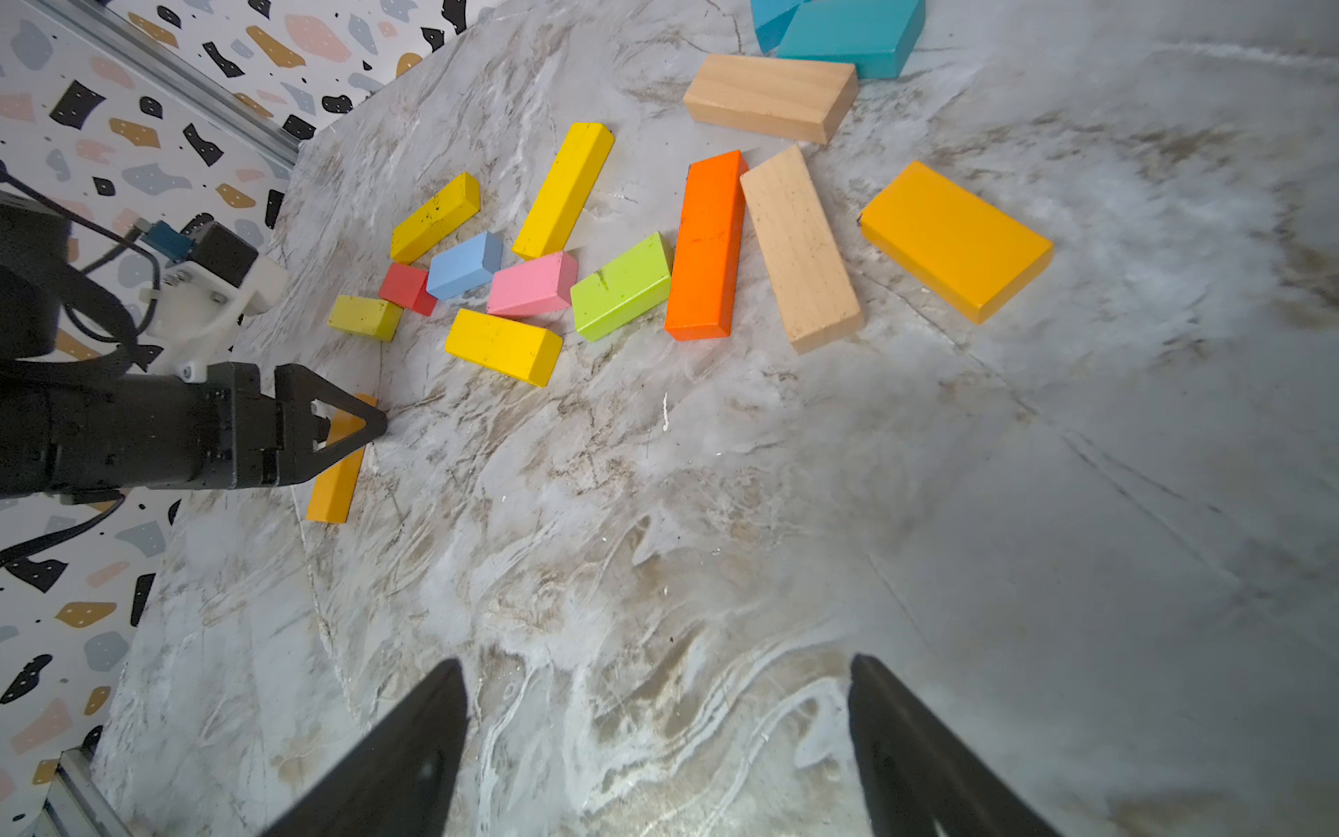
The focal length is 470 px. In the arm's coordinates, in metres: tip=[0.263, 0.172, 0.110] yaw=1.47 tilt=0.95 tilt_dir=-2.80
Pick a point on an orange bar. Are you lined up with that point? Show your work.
Orange bar: at (699, 318)
Going straight down, the gripper lands at: (797, 651)
Gap right in the image ≈ -0.027 m
Gap up in the image ≈ 0.130 m
Image right, in the arm's axes = (cos(yaw), sin(yaw)) = (cos(1.47), sin(1.47)) = (0.101, 0.995)
Image up, in the arm's axes = (-sin(yaw), cos(yaw)) = (-0.995, 0.101)
Move = gap right · image right + gap up · image up = -0.027 · (0.101, 0.995) + 0.130 · (-0.995, 0.101) = (-0.132, -0.014) m
Target = tip + move = (0.263, 0.172) + (-0.132, -0.014) = (0.131, 0.158) m
Length of the move = √((-0.132)² + (-0.014)²) = 0.133 m
Lined up (within 0.02 m)? 0.133 ≥ 0.02, so no
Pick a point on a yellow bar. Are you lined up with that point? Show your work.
Yellow bar: at (588, 144)
Going straight down, the gripper lands at: (797, 651)
Gap right in the image ≈ -0.099 m
Gap up in the image ≈ 0.267 m
Image right, in the arm's axes = (cos(yaw), sin(yaw)) = (cos(1.47), sin(1.47)) = (0.101, 0.995)
Image up, in the arm's axes = (-sin(yaw), cos(yaw)) = (-0.995, 0.101)
Move = gap right · image right + gap up · image up = -0.099 · (0.101, 0.995) + 0.267 · (-0.995, 0.101) = (-0.276, -0.072) m
Target = tip + move = (0.263, 0.172) + (-0.276, -0.072) = (-0.013, 0.100) m
Length of the move = √((-0.276)² + (-0.072)²) = 0.285 m
Lined up (within 0.02 m)? 0.285 ≥ 0.02, so no
